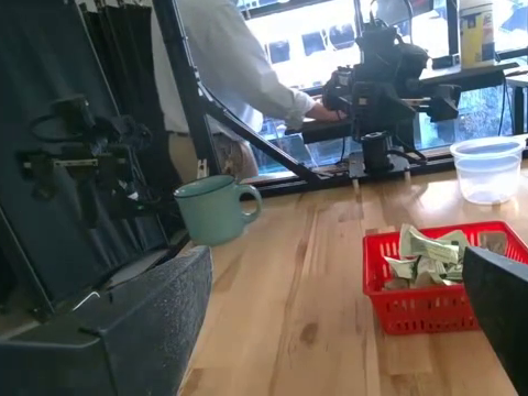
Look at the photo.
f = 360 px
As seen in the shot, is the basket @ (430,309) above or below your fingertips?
below
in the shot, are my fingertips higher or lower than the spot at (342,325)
higher
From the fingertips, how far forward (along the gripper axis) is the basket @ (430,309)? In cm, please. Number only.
16.6
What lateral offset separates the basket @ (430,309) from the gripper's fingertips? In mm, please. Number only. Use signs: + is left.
-98
